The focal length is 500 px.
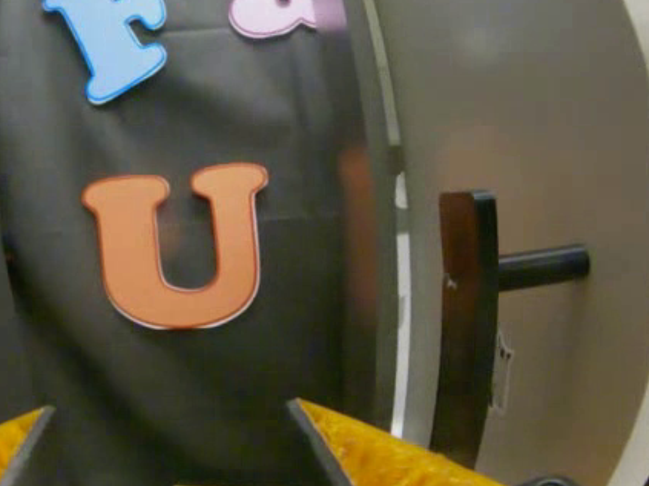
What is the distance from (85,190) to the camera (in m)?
0.77

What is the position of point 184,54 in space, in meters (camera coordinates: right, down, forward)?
(-0.225, -0.366, 0.754)

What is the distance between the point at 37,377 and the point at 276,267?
52.5 centimetres

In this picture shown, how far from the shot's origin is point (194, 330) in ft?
2.67

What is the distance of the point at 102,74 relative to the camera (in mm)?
746

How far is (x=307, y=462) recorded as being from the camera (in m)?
0.13

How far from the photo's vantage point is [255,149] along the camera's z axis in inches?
31.22

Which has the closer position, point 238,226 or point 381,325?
point 381,325

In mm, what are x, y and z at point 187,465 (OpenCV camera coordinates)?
(-233, 506, 854)

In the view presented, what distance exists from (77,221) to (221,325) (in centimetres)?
33.0

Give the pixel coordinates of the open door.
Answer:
(502,126)

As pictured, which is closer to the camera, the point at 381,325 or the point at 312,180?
the point at 381,325

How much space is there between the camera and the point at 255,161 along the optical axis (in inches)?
31.30

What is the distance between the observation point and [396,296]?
12.93 inches

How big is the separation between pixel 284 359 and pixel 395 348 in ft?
1.76

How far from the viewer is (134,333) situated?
807mm

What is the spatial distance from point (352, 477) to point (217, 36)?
2.678ft
